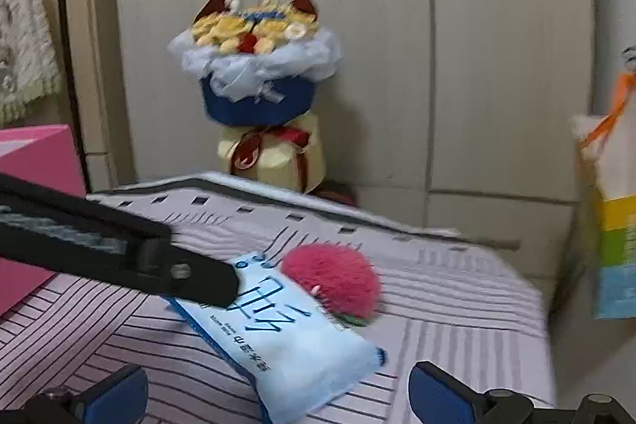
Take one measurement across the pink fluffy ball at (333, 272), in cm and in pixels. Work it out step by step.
Actual size ≈ 6.2 cm
Edges: (302, 246), (374, 306)
Apparent size = √((374 − 302)² + (306 − 246)²) = 94 px
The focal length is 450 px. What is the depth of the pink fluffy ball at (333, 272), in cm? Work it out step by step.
Distance = focal length × actual size ÷ apparent size = 450 × 6.2 ÷ 94 = 29.7 cm
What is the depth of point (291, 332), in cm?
24.4
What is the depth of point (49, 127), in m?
0.34
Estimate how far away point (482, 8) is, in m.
0.72
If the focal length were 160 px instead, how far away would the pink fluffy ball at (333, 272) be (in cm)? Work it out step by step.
Distance = focal length × actual size ÷ apparent size = 160 × 6.2 ÷ 94 = 10.6 cm
